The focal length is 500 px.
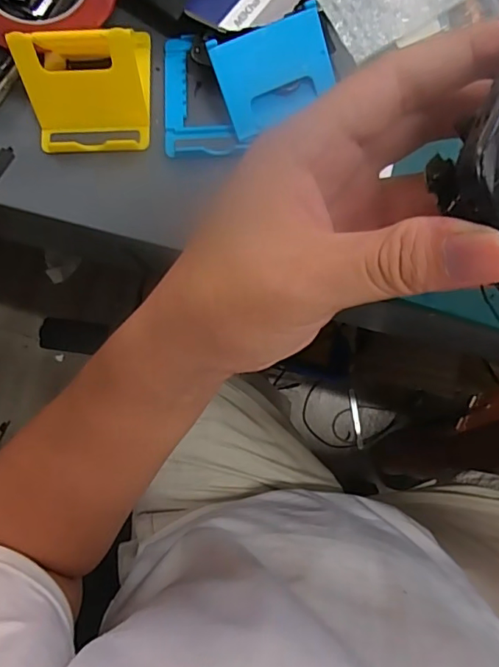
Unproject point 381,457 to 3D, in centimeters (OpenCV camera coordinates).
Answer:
(25.3, 23.7, 96.8)

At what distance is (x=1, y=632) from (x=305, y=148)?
0.838ft

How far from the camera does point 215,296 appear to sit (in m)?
0.18

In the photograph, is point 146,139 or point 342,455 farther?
point 342,455

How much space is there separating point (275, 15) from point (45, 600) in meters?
0.36

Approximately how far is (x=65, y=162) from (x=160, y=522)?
35.3cm

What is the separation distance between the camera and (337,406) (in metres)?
1.00

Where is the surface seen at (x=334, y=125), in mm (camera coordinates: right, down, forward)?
(29, -71, 171)

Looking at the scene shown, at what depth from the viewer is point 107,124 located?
0.32m

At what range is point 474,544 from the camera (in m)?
0.51

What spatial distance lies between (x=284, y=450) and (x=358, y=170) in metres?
0.42

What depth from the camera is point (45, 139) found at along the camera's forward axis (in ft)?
1.05

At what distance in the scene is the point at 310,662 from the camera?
0.762ft

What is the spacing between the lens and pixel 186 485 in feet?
1.72

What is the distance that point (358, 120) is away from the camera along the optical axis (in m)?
0.17

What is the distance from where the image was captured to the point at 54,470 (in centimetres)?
27.2

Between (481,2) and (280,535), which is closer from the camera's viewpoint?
(481,2)

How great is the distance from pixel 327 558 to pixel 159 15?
383mm

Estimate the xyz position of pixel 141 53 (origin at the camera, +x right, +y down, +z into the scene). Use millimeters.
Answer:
(-71, -184, 327)

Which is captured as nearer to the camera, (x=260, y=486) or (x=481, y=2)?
(x=481, y=2)

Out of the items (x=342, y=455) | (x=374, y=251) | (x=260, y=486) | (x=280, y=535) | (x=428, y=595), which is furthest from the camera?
(x=342, y=455)

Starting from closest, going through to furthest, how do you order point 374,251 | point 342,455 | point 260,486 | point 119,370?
point 374,251
point 119,370
point 260,486
point 342,455

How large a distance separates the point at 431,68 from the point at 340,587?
11.79 inches
